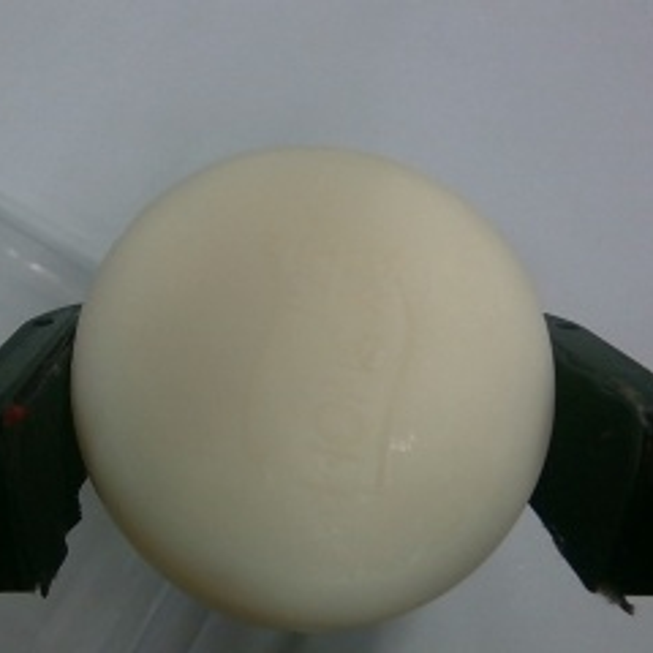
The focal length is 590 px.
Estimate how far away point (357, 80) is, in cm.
17.1
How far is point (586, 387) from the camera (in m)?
0.08
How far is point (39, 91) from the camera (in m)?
0.17
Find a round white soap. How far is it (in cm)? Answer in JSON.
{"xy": [316, 379], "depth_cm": 6.9}
